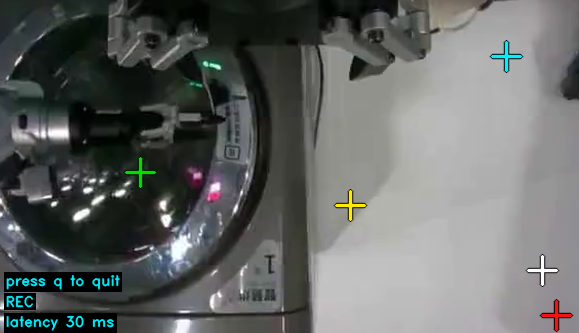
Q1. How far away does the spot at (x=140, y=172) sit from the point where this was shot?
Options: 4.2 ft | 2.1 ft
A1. 2.1 ft

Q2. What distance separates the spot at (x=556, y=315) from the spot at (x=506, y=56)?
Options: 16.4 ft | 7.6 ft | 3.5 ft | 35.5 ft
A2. 3.5 ft

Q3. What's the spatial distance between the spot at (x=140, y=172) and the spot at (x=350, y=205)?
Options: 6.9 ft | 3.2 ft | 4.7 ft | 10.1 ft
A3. 3.2 ft

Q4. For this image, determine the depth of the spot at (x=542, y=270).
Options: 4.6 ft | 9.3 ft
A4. 4.6 ft

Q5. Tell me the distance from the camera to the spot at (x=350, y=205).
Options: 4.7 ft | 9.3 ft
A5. 4.7 ft

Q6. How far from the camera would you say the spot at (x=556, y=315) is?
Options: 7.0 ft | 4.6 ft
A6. 4.6 ft

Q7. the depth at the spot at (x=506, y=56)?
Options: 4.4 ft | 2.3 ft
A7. 4.4 ft

